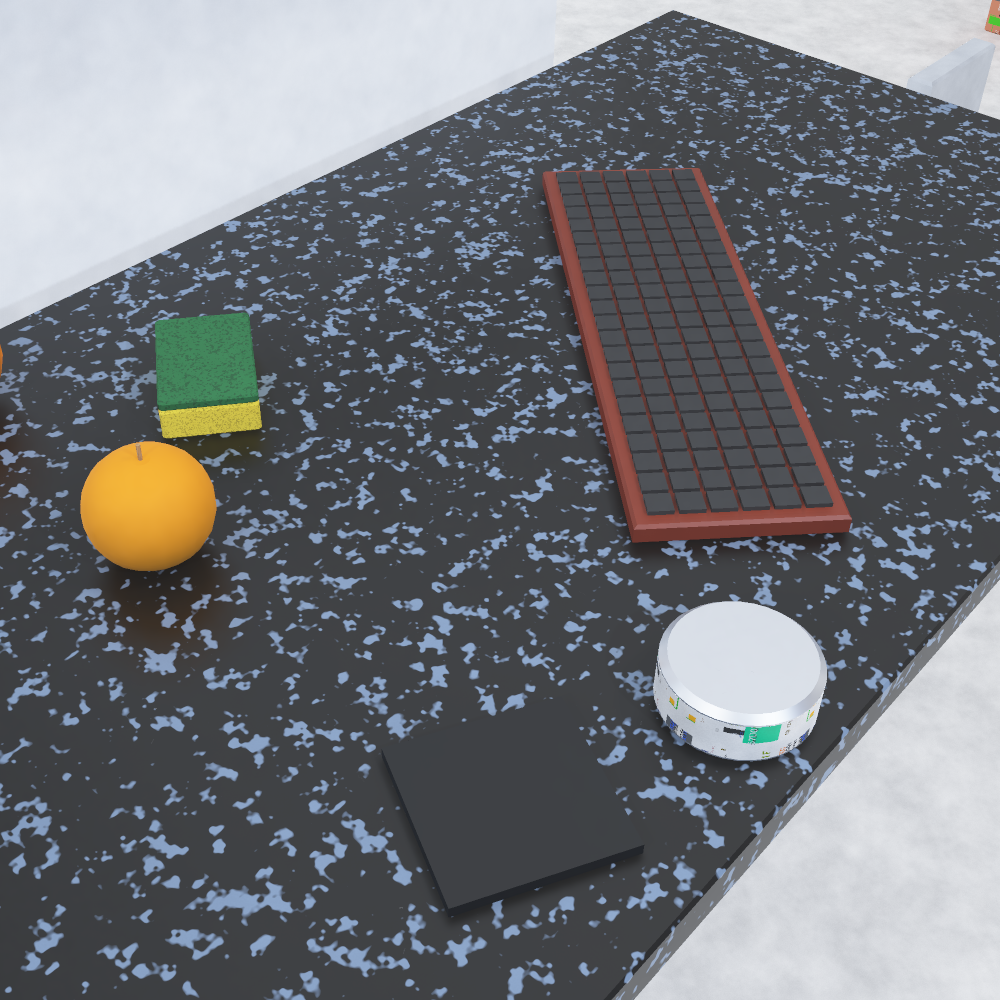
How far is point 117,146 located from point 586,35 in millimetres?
2453

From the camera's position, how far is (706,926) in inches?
61.17

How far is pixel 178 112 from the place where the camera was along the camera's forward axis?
1.209m

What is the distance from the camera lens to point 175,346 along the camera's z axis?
35.72 inches

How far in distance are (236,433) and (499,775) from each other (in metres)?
0.320

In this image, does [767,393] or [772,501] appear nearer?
[772,501]

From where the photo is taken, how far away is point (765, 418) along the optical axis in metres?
0.884

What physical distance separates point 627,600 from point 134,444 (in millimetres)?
288

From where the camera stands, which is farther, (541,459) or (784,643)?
(541,459)

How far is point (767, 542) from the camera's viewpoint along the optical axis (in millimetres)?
821

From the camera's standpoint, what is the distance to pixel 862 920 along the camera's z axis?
1565 millimetres

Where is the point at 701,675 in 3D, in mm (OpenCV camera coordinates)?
(100, 87, 693)

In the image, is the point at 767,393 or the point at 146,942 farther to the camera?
the point at 767,393

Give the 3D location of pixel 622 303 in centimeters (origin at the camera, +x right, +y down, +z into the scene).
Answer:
(8.6, -13.8, 98.1)

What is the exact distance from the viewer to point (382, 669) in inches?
29.05

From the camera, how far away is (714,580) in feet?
2.610

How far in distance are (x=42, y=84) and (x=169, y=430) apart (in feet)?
1.273
